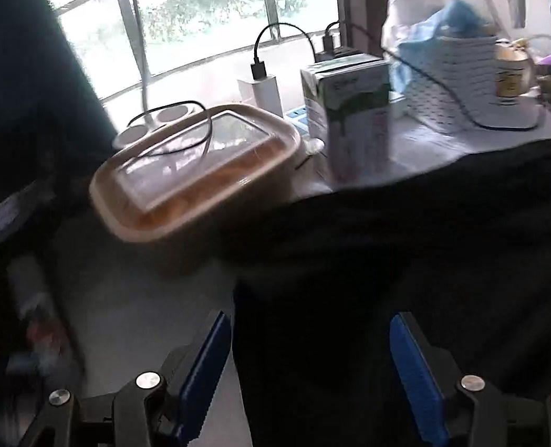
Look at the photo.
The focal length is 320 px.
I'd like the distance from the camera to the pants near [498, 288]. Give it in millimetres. 166
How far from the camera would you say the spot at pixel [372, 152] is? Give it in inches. 10.6
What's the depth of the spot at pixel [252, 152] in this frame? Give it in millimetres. 240
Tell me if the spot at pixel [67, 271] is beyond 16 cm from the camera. yep
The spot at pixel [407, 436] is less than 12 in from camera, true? yep
